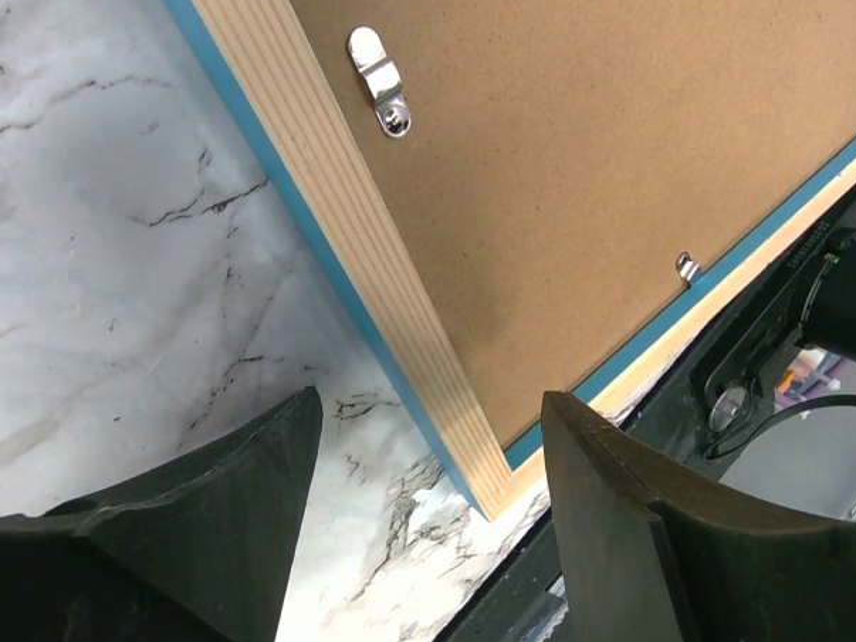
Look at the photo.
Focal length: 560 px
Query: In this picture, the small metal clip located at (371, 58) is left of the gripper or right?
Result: left
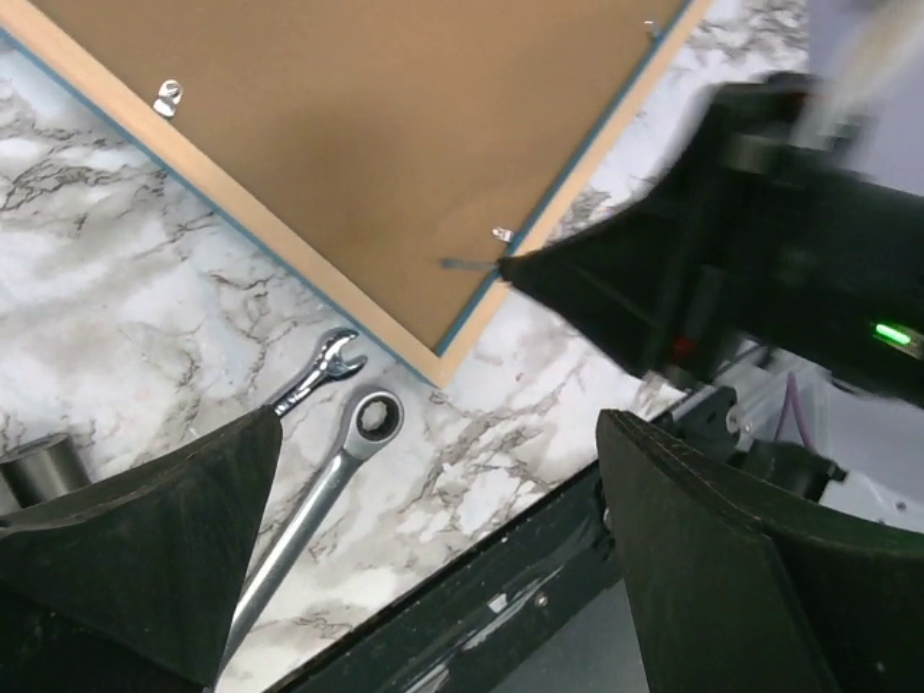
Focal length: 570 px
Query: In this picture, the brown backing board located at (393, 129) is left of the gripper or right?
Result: left
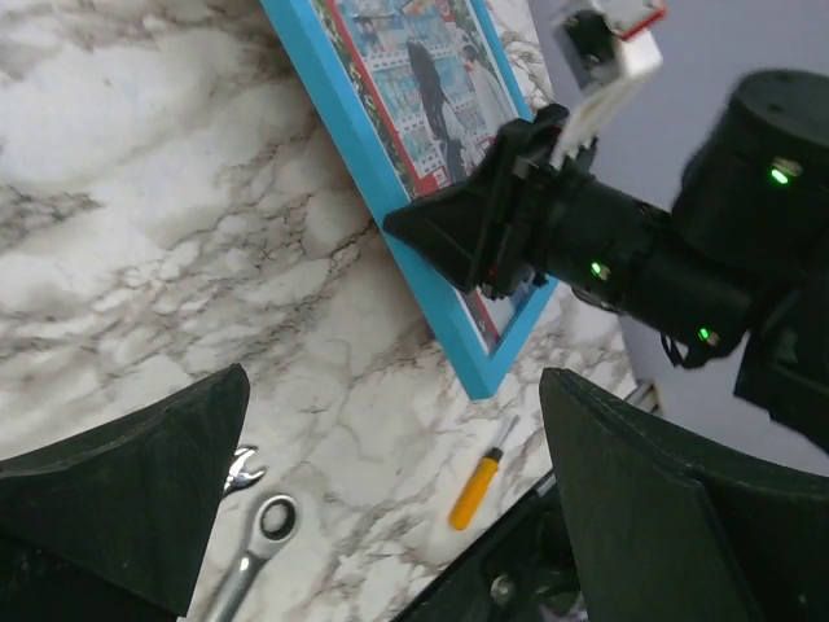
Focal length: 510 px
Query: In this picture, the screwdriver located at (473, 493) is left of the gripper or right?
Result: right
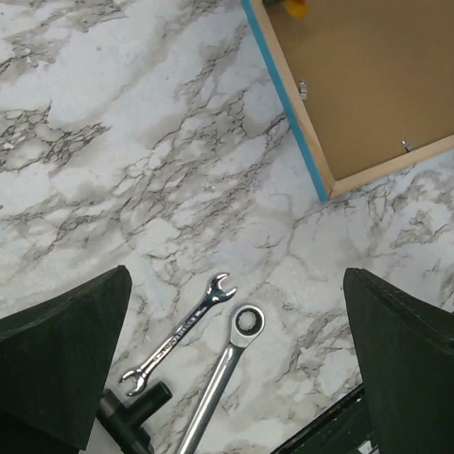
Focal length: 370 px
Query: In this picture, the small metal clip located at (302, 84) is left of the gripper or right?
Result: right
